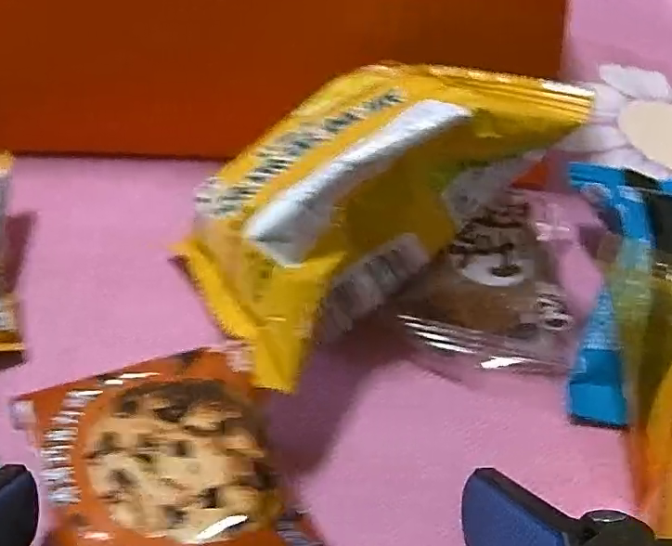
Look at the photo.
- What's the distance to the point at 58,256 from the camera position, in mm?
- The depth is 232 mm.
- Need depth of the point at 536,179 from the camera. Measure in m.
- That's 0.252 m.
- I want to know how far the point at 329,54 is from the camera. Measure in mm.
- It's roughly 231 mm from the lens.
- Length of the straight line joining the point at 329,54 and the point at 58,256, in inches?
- Roughly 4.7 in in a straight line.
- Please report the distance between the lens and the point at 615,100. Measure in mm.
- Depth: 309 mm.
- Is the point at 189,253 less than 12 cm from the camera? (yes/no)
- no
